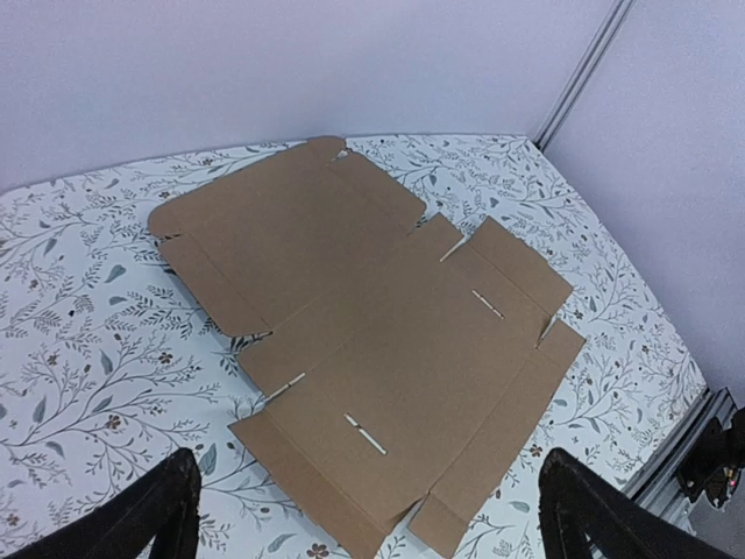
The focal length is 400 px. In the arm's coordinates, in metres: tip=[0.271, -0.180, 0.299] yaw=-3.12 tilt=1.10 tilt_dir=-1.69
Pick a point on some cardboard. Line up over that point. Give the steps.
Cardboard: pixel (414, 360)
Spot straight below the gripper: (286, 512)
Offset right in the image ~ 0.135 m
Offset up in the image ~ 0.180 m
Image right, in the arm's axes = (cos(yaw), sin(yaw)) = (cos(-3.12), sin(-3.12)) = (-1.000, -0.022)
Image up, in the arm's axes = (-sin(yaw), cos(yaw)) = (0.022, -1.000)
Move = offset right * image right + offset up * image up = 0.135 * (-1.000, -0.022) + 0.180 * (0.022, -1.000) = (-0.131, -0.183) m
New position = tip + move = (0.271, -0.180) + (-0.131, -0.183) = (0.140, -0.363) m
Distance to move = sqrt((-0.131)**2 + (-0.183)**2) = 0.225 m
Lined up before moving (within 0.02 m)? 0.225 >= 0.02, so no
